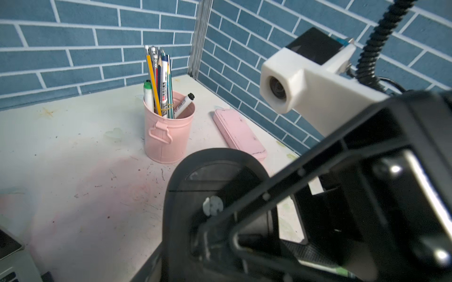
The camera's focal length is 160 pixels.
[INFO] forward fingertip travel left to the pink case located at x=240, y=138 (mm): 340
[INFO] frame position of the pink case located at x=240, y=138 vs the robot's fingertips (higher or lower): higher
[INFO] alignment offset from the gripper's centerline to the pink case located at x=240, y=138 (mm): 55 right and 81 down
